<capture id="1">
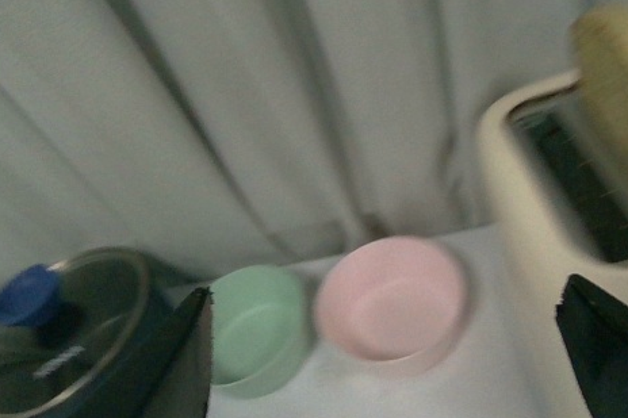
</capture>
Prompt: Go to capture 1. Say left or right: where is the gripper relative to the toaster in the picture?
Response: left

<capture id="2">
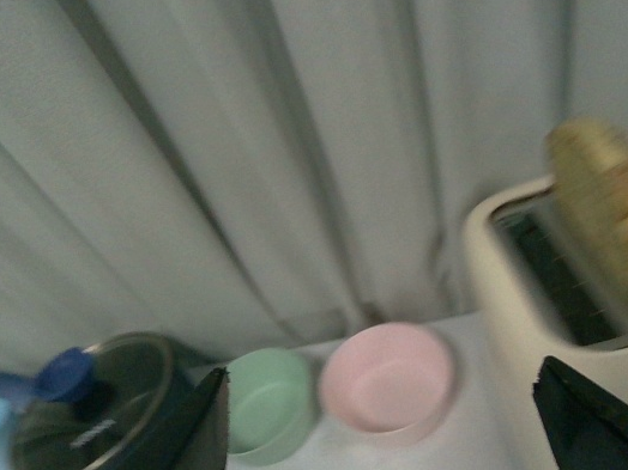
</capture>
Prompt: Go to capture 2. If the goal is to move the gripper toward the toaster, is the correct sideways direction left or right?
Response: right

